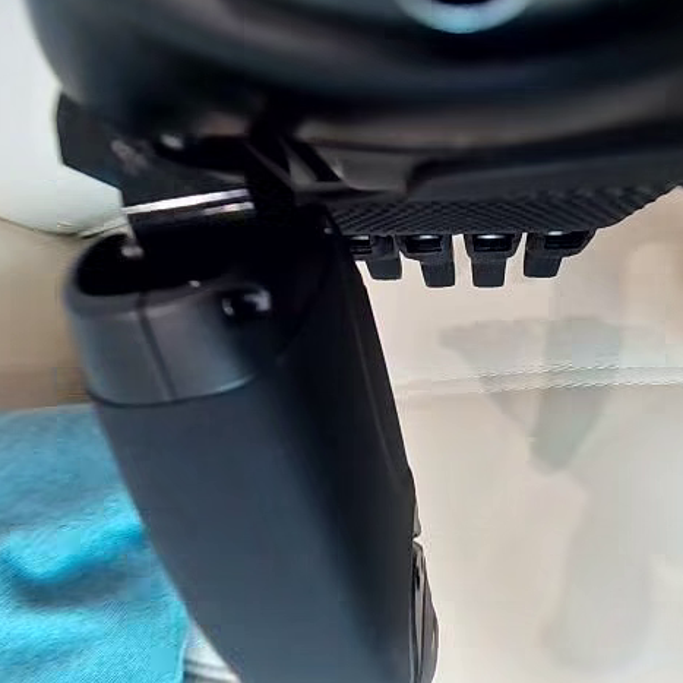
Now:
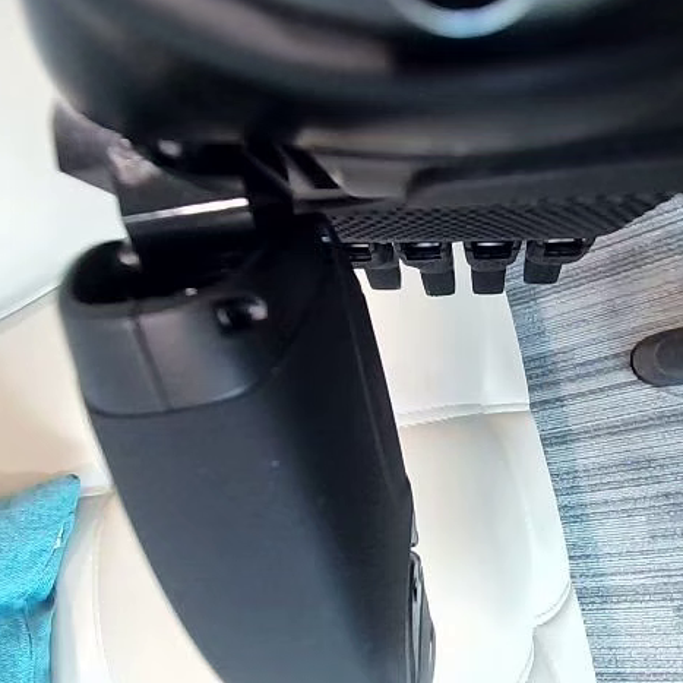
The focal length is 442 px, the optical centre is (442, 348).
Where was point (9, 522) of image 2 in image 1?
hidden
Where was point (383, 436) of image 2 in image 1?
on the gripper
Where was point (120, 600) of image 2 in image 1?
hidden
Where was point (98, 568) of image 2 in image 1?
hidden
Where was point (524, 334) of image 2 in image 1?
out of view
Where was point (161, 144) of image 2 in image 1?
on the gripper
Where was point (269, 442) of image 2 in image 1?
on the gripper
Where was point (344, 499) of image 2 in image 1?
on the gripper
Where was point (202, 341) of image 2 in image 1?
on the gripper
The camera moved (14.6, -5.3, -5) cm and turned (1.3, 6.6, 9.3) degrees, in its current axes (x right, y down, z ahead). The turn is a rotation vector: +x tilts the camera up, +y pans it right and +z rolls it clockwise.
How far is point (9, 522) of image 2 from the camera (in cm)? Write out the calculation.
Match in image 1: hidden, so can't triangulate
Depth ≈ 32.7 cm
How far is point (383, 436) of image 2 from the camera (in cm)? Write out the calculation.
Match in image 1: it moves with the camera, so can't triangulate
Depth ≈ 6.9 cm
